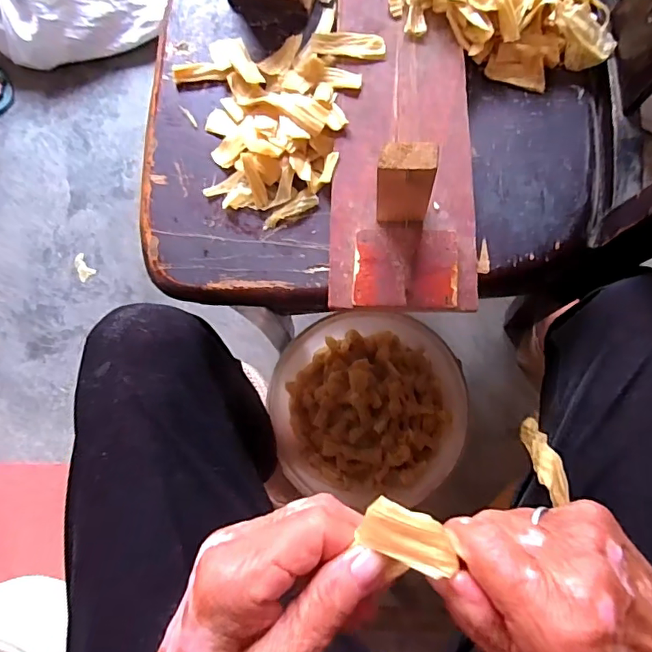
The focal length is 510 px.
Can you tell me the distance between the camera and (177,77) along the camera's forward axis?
47.0 centimetres

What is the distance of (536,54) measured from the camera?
42.7 cm

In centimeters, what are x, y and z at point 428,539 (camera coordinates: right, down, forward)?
(4.2, 8.5, 20.7)

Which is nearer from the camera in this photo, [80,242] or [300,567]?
[300,567]

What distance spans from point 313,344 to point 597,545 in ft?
1.77

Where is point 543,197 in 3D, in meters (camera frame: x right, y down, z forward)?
(0.186, -0.110, 0.413)

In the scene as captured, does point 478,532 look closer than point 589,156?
Yes

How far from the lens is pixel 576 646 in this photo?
171 millimetres

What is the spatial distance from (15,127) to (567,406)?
106.3cm

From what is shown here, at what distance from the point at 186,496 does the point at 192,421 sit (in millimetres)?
50

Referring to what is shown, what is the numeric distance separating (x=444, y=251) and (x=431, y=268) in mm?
17

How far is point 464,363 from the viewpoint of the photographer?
0.82 metres

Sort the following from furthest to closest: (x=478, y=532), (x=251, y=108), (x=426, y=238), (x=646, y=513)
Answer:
(x=251, y=108) → (x=426, y=238) → (x=646, y=513) → (x=478, y=532)

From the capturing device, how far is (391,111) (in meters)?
0.43

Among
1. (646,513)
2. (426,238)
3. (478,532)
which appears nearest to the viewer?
(478,532)

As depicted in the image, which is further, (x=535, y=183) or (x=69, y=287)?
(x=69, y=287)

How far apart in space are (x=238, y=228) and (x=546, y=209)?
263 mm

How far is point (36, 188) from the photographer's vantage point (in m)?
0.94

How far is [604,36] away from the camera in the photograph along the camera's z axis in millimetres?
419

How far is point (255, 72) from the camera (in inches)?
17.56

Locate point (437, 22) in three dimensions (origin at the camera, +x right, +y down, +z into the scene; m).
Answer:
(0.104, -0.281, 0.444)

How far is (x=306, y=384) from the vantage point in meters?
0.70

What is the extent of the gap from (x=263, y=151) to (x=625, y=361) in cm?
32.0
